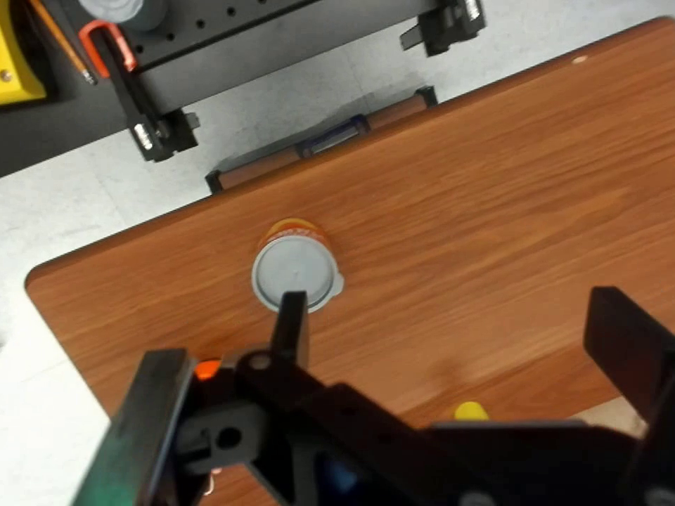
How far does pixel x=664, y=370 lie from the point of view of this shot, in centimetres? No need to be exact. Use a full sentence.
In this image, the depth of pixel x=664, y=370 is roughly 12 cm.
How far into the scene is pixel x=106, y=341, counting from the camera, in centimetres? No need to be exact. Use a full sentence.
From the lens, pixel x=106, y=341 is about 46 cm away.
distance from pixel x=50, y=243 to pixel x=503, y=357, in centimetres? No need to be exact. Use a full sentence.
Between pixel x=50, y=243 and pixel x=503, y=357, the distance is 103 cm.
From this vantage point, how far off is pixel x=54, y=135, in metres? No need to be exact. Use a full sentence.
Along the camera's viewing axis, pixel x=54, y=135 is 0.43 m out.
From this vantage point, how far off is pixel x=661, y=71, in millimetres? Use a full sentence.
Looking through the camera, pixel x=661, y=71 is about 416 mm away.
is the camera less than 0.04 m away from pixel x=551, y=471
No.
